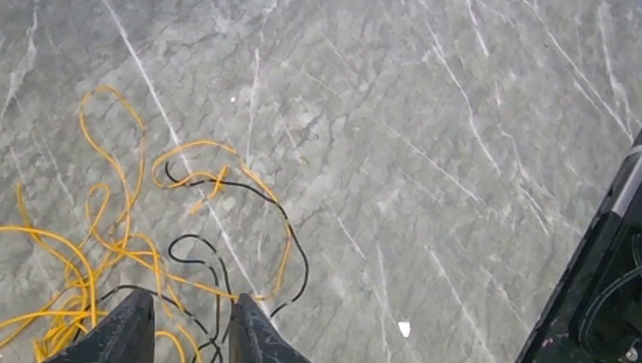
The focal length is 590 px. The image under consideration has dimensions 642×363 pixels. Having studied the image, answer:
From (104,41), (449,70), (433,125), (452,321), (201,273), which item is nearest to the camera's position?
(201,273)

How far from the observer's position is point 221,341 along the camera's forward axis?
1.054ft

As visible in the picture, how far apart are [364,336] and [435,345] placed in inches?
1.95

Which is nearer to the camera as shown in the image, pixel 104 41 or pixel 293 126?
pixel 104 41

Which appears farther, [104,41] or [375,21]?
[375,21]

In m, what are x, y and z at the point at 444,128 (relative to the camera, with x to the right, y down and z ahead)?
(0.087, -0.038, 0.457)

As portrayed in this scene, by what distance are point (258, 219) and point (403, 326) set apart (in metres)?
0.112

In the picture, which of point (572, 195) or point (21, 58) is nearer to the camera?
point (21, 58)

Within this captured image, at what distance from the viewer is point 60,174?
320mm

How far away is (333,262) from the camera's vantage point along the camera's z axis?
37.3 cm

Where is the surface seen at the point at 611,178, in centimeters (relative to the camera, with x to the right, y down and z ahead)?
(22.4, 0.0, 51.0)

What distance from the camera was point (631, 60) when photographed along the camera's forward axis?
1.919 ft

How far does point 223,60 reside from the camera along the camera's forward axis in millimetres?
399

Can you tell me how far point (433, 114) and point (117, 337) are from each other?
15.10 inches

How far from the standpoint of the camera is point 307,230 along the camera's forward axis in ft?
1.227

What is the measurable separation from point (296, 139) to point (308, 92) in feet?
0.129

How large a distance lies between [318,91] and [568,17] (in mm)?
274

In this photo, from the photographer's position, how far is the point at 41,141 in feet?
1.057

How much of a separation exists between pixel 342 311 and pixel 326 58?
0.183m

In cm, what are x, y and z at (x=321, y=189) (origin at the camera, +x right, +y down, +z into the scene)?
(-0.1, 0.6, 39.0)

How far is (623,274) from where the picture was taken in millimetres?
453

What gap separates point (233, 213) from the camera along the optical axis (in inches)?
14.04

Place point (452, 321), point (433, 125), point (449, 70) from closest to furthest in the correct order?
point (452, 321) → point (433, 125) → point (449, 70)
